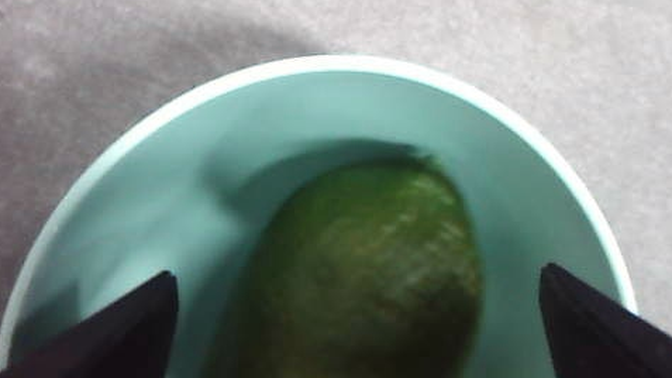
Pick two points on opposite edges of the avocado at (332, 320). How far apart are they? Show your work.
Physical span: about 5.0 cm
Edges: (238, 294), (466, 359)
Apparent span = sqrt((466 - 238)^2 + (359 - 294)^2) = 237 px
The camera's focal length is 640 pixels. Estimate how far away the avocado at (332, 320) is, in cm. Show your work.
Distance from the camera = focal length * physical span / apparent span = 640 * 5.0 / 237 = 13.5 cm
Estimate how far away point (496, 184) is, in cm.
14.7
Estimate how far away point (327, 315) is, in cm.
12.5
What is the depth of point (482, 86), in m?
0.189
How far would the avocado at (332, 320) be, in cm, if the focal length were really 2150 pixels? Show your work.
Distance from the camera = focal length * physical span / apparent span = 2150 * 5.0 / 237 = 45.4 cm
